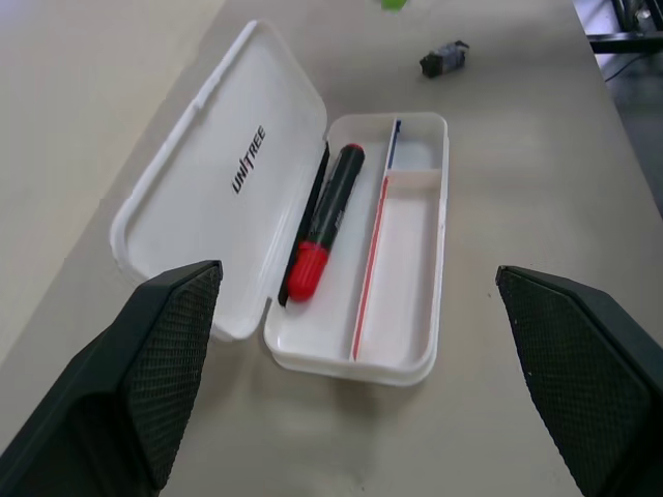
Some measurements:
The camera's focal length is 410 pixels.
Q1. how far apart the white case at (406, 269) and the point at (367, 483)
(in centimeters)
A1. Straight line: 11.2 centimeters.

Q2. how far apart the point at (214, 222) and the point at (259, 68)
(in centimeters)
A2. Straight line: 11.2 centimeters.

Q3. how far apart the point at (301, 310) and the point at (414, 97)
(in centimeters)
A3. Straight line: 20.7 centimeters.

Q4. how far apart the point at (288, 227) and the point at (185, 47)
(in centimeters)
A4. Straight line: 35.4 centimeters.

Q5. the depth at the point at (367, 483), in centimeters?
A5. It's 18.1 centimeters away.

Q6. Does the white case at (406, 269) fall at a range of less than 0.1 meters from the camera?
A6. nope

